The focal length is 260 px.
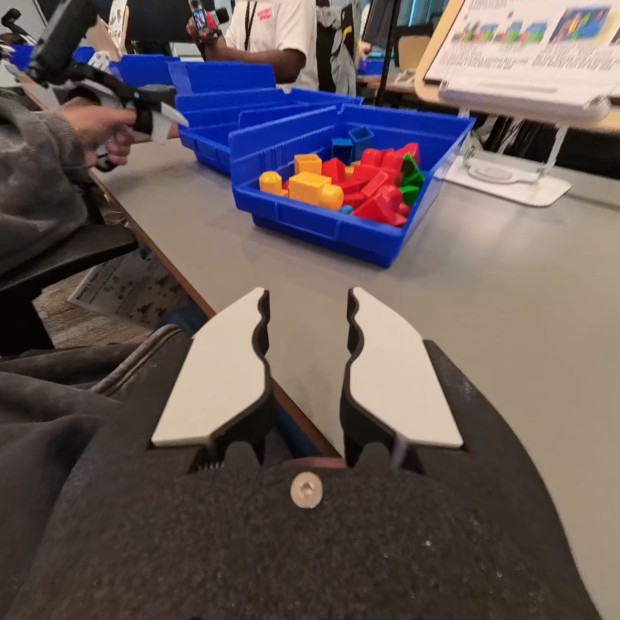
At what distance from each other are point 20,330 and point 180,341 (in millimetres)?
398

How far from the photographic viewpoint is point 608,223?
374 mm

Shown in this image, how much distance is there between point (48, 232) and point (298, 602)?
0.44m

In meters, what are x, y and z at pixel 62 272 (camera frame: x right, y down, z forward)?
(-0.286, -0.043, 0.300)

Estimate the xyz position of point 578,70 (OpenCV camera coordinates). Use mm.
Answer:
(330, -295, 320)

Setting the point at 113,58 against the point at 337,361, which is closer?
the point at 337,361

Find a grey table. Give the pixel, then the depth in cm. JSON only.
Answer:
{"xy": [486, 285], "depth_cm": 26.8}

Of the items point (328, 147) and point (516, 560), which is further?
point (328, 147)

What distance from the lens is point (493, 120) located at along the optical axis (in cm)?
246.7

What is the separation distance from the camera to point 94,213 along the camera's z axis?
157.9cm

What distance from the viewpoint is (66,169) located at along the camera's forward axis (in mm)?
356

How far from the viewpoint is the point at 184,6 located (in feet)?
9.13

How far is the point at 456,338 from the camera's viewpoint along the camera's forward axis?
216 mm

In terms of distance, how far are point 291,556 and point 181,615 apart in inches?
0.64

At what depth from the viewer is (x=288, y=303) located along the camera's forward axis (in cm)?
24.3

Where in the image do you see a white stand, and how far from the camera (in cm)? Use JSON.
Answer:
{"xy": [513, 181], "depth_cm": 46.7}

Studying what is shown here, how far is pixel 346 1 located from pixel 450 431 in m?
6.86

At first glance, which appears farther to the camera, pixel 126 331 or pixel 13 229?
pixel 126 331

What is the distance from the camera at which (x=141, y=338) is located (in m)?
1.09
